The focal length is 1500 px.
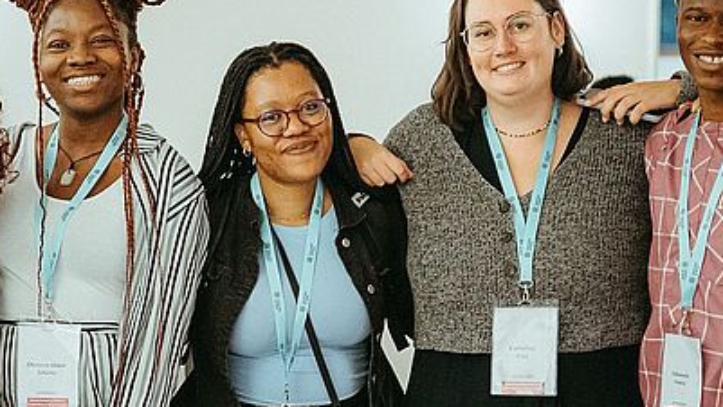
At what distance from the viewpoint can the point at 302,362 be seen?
118 inches

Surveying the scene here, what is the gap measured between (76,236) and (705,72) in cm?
126

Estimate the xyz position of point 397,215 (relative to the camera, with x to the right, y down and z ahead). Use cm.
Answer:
(7, 2, 314)

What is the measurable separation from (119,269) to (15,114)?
3.43 metres

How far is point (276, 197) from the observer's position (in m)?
3.08

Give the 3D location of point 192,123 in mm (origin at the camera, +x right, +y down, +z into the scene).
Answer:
(-702, -332, 6193)

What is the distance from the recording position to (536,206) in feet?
9.78

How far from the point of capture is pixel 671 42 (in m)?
7.37

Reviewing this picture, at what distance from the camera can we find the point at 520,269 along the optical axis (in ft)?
9.68

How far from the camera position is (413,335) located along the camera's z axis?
10.2 feet

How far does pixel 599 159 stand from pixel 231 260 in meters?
0.76

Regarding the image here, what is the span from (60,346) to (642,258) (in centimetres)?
116

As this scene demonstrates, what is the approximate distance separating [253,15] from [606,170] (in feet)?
11.1

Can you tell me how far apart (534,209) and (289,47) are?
1.95 feet

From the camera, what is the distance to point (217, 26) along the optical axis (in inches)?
243

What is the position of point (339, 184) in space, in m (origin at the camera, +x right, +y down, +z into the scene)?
(-0.05, -0.04, 3.11)

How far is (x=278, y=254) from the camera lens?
3.03 meters

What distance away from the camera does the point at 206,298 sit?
3040 millimetres
